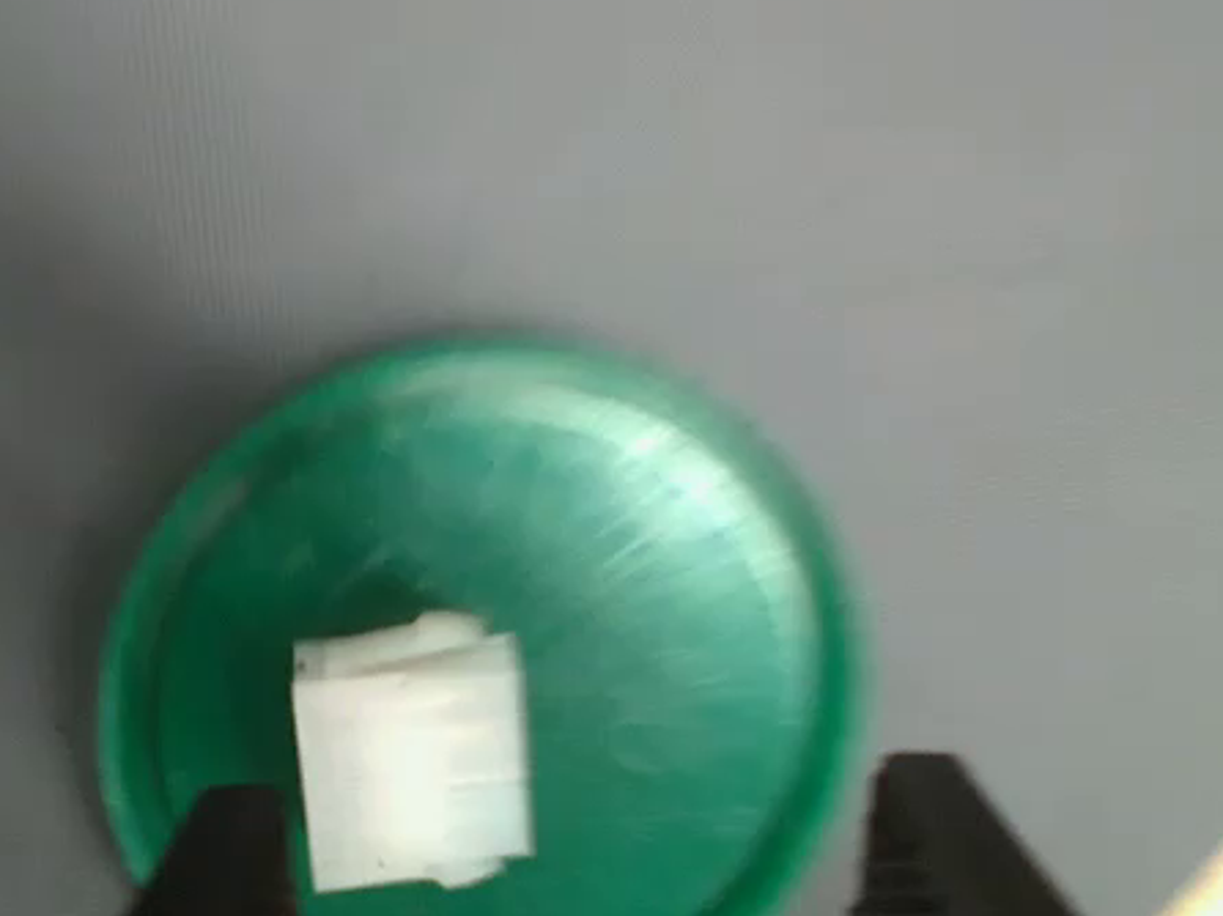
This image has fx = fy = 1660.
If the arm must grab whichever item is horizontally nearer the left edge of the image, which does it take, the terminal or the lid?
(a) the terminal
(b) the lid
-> (a) the terminal
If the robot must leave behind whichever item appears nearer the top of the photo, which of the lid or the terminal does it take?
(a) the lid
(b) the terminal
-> (b) the terminal
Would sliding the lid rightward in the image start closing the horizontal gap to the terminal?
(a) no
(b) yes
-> (a) no
